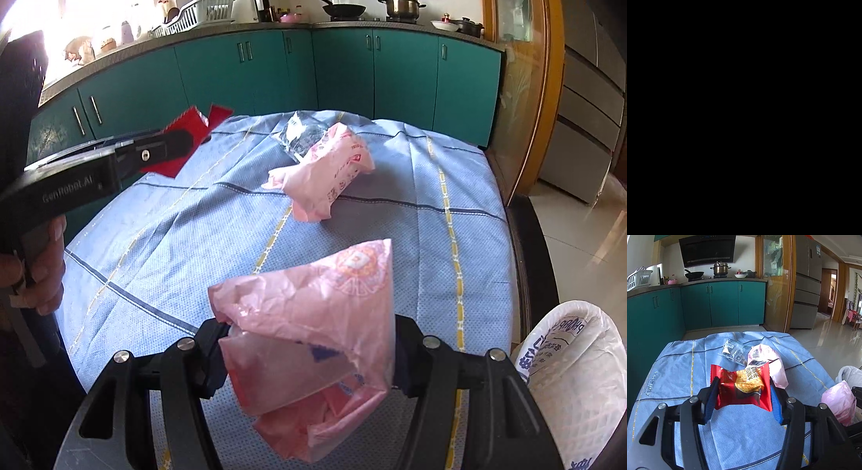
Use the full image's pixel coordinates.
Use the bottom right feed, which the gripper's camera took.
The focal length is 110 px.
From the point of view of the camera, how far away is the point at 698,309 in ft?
4.798

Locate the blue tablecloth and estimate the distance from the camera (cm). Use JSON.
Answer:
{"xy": [678, 372], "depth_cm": 26.3}

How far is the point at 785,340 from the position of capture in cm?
41.9

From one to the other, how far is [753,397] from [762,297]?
5.705 ft

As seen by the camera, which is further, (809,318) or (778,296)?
(809,318)

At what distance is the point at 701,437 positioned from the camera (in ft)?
0.446

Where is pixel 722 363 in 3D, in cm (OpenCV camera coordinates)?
(-5.9, 3.0, 28.9)

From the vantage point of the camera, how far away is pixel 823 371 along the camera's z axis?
275 millimetres

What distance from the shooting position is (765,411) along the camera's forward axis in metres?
0.189

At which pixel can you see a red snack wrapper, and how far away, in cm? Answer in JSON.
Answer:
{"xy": [742, 386], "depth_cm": 11.5}

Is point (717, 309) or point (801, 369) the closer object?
point (801, 369)

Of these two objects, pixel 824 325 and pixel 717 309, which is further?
pixel 824 325

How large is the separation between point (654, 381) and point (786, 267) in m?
1.437

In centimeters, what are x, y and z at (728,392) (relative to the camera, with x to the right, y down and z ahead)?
(-1.7, 4.2, 11.3)

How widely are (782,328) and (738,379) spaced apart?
1.292 meters

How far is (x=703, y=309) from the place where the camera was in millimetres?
1482

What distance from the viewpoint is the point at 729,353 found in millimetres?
298

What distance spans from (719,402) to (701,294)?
1.632 meters

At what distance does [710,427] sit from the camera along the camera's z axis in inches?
6.14
